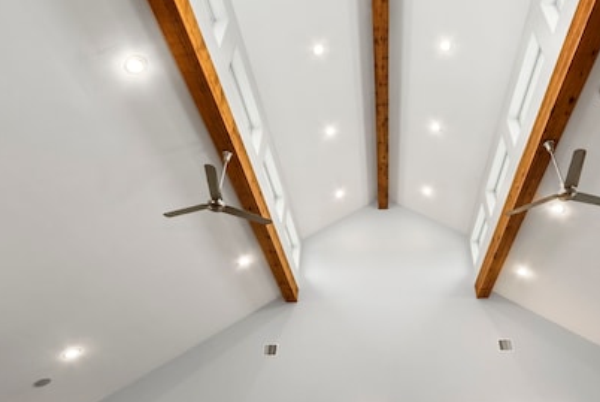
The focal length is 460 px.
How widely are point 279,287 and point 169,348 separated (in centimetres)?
186

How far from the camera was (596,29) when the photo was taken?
2.96 m

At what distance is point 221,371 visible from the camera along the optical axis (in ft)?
24.3

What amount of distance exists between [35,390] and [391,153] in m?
5.97

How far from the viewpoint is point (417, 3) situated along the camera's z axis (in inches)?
192

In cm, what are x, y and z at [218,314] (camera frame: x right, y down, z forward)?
(-122, 176, 740)

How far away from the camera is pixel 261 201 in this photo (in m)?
5.74

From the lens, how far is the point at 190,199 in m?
5.18

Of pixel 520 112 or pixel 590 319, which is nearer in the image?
pixel 520 112

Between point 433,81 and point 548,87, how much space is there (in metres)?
1.97

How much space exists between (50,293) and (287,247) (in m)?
3.22

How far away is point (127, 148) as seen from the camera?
4.25m

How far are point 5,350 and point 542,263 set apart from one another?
21.7ft

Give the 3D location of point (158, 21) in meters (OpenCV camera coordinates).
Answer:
(-0.99, -1.29, 3.42)

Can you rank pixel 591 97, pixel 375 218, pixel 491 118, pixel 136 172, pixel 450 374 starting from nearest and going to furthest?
1. pixel 591 97
2. pixel 136 172
3. pixel 491 118
4. pixel 450 374
5. pixel 375 218

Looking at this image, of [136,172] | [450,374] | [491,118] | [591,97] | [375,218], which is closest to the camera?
[591,97]

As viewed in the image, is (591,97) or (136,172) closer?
(591,97)

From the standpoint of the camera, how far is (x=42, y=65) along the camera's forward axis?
11.1 feet

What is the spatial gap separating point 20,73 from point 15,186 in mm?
1018

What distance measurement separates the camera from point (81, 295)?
213 inches

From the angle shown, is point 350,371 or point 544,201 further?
point 350,371

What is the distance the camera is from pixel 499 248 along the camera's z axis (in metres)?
5.86

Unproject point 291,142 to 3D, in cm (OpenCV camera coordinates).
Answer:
(-9, -83, 654)
